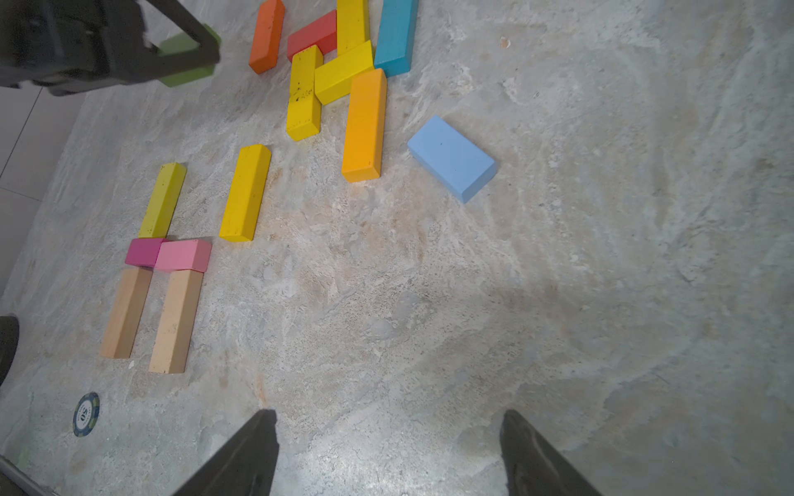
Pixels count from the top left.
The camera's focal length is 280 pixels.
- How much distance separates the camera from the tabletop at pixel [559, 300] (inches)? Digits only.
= 6.3
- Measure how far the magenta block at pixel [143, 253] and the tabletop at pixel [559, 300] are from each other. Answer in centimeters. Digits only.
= 40.0
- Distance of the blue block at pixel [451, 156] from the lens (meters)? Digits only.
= 0.191
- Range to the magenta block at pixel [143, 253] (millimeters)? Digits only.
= 310
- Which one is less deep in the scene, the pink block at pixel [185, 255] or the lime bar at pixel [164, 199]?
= pink block
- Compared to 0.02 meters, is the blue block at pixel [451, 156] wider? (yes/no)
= yes
